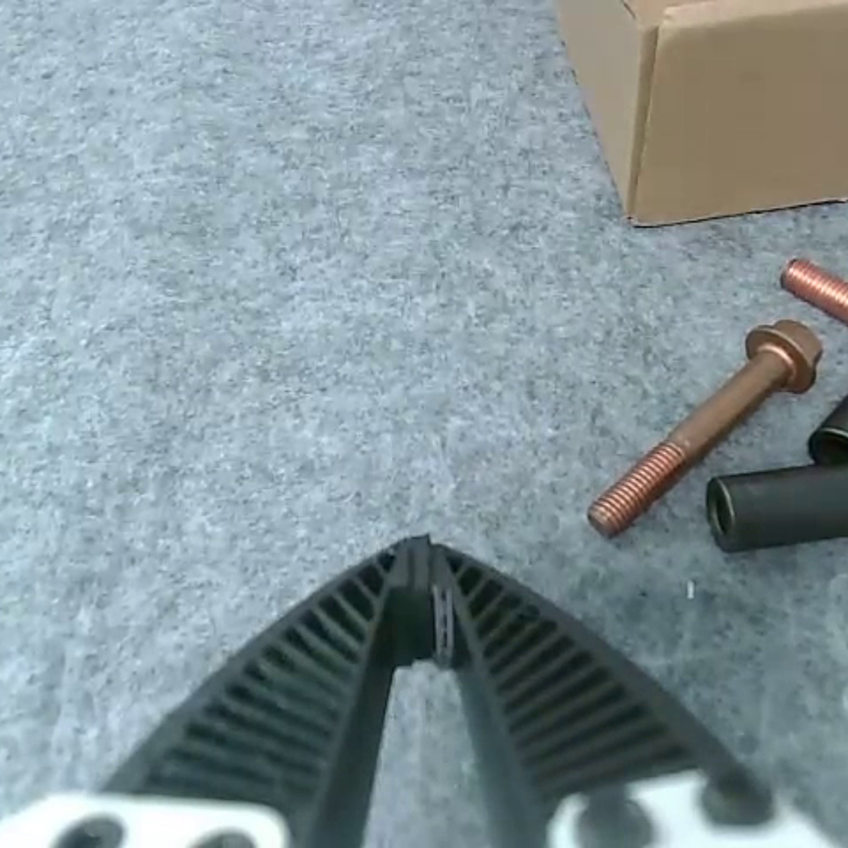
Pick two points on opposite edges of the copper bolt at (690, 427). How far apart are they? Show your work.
Real span ≈ 7.0 cm
Edges: (594, 501), (813, 334)
Span in the image = √((813 - 594)² + (501 - 334)²) = 275 px
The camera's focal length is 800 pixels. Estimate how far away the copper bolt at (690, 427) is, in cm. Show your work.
Depth = focal length · real span / span in the image = 800 · 7.0 / 275 = 20.4 cm
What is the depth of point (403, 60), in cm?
29.5
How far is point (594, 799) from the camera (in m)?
0.076
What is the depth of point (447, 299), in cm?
23.5
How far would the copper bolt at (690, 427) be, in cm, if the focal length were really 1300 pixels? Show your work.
Depth = focal length · real span / span in the image = 1300 · 7.0 / 275 = 33.1 cm
